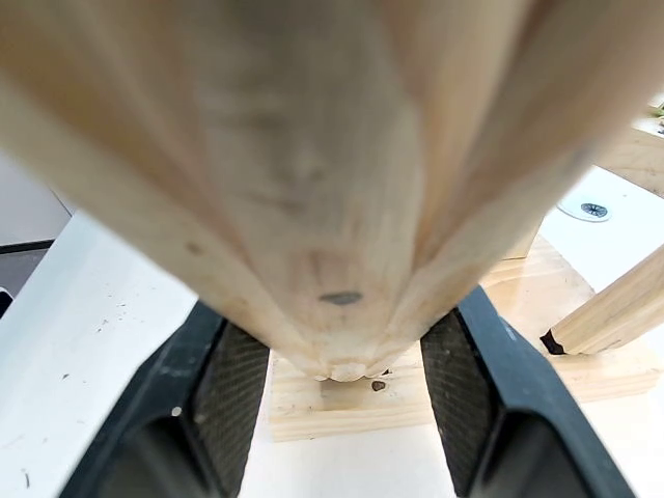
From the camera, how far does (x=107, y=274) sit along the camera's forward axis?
286mm

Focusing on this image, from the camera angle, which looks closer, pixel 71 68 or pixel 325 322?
pixel 71 68

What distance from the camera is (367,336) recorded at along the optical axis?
0.230 feet

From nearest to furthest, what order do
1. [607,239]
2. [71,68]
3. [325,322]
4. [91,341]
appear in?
[71,68] < [325,322] < [91,341] < [607,239]

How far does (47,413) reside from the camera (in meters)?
0.192

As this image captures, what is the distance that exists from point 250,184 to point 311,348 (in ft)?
0.150

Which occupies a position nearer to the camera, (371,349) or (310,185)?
(310,185)

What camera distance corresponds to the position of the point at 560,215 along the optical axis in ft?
1.172

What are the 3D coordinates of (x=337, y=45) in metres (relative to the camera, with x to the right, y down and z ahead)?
(0.000, -0.021, 0.031)

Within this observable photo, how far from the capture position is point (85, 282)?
279mm

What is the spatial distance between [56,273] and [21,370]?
105 millimetres

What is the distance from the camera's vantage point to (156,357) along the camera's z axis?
0.196ft

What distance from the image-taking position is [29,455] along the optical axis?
0.174 meters

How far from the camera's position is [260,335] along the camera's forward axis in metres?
0.070

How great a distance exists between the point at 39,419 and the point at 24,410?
15 millimetres

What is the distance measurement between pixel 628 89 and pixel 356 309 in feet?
0.163

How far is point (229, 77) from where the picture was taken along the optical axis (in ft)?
0.110

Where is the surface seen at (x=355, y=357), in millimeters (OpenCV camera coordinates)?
(4, 25, 81)

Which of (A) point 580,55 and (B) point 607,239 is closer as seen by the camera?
(A) point 580,55

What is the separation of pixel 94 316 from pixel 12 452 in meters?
0.100

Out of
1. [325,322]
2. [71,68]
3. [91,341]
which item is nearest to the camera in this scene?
[71,68]

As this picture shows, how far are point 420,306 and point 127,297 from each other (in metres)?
0.282

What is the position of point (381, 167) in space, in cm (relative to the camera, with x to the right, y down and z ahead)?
(0.5, -1.2, 4.0)
